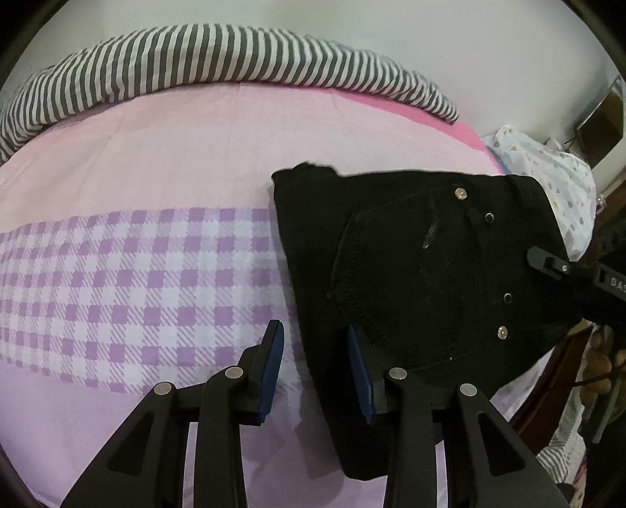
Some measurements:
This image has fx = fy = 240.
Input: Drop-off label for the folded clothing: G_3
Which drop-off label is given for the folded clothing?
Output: The drop-off label for the folded clothing is G_3.
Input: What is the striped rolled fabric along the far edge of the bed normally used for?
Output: It looks like a padded bed bumper or bolster, which is normally used to cushion the edge of a bed.
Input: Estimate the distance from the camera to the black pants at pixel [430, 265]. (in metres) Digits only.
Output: 0.145
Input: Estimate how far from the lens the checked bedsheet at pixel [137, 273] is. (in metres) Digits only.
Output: 0.136
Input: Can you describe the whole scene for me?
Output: A gripper with two pairs of dark jaws is reaching over a bed covered in pink, lilac and checked fabric. A folded black garment with metal buttons is in front of it, and another gripper comes in from the right with a hand near it. A striped roll of fabric runs along the far side, next to a pale wall.
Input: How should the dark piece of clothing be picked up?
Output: Pinch the cloth firmly by an edge and lift it slowly so that it doesn't unfold or slip.
